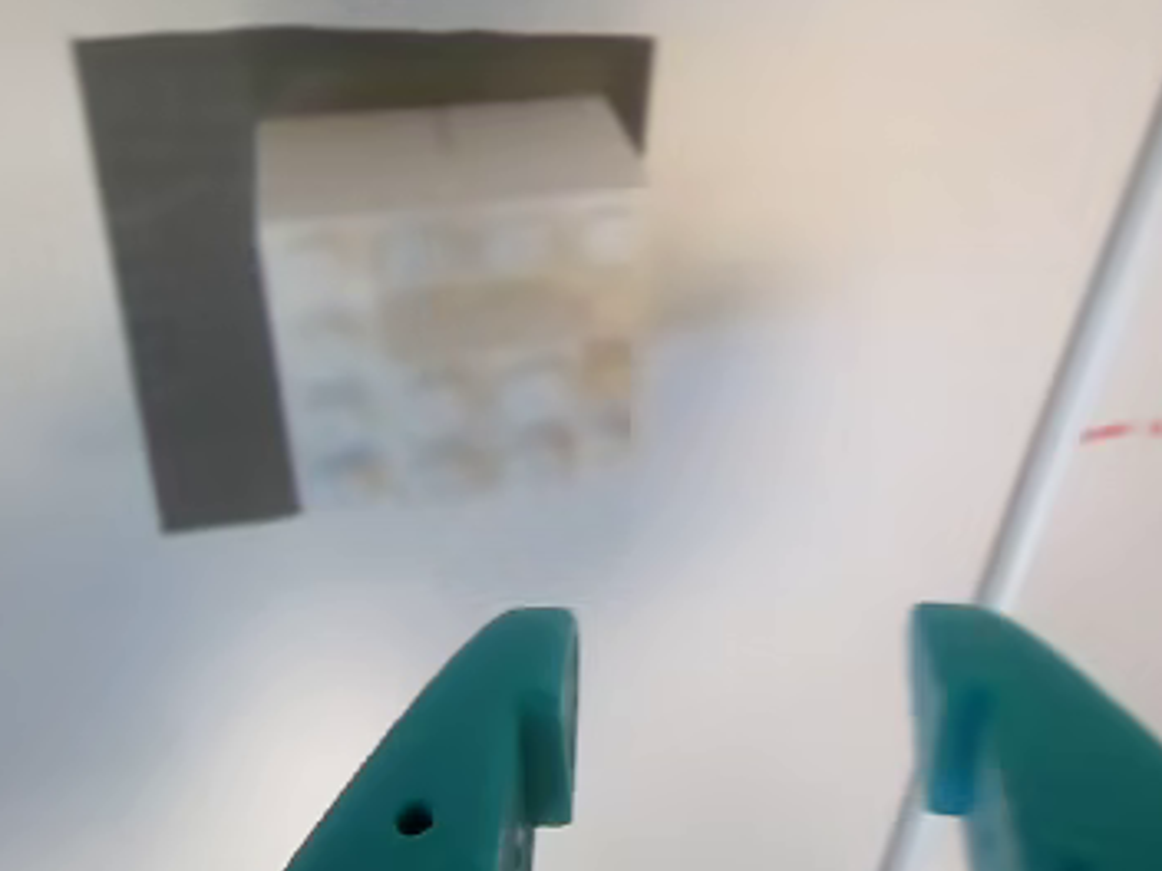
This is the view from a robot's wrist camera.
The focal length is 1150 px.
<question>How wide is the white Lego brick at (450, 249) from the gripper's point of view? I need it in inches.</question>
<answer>1.2</answer>
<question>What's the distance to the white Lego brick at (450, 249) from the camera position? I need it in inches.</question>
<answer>3.5</answer>
